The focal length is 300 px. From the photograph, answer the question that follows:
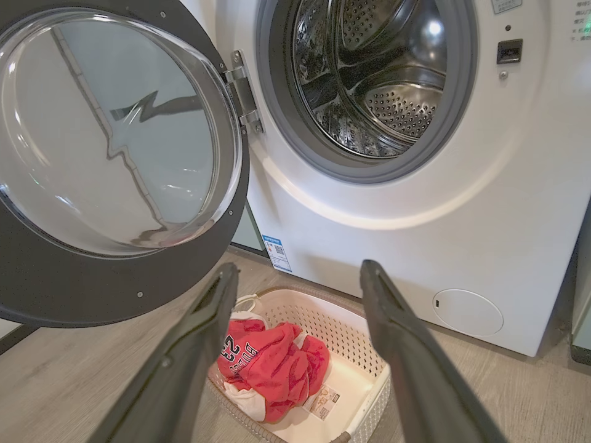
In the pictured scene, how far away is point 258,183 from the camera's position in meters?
0.662

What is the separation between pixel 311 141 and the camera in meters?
0.545

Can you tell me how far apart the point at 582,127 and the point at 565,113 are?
21mm

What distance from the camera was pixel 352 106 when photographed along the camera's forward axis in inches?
25.02

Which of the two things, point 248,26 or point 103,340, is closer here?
point 248,26

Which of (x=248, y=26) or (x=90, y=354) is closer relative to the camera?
(x=248, y=26)

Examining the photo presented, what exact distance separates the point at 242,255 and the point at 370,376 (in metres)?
0.559

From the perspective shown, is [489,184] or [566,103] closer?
[566,103]

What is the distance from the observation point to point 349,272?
0.651 metres

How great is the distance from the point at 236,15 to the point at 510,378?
2.435 ft

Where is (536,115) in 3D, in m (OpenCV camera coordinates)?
(0.249, -0.110, 0.304)

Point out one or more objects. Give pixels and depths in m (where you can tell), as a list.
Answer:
- blue label sticker (276, 250): 0.781 m
- basket (333, 320): 0.546 m
- washing machine door (56, 295)

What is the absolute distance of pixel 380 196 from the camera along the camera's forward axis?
20.00 inches

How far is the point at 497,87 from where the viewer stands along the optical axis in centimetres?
32.5

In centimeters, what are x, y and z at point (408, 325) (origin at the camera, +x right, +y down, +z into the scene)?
(2.8, 2.5, 7.3)

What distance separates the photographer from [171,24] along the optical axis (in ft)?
1.394

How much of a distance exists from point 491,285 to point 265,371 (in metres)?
0.363

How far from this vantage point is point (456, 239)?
1.458ft
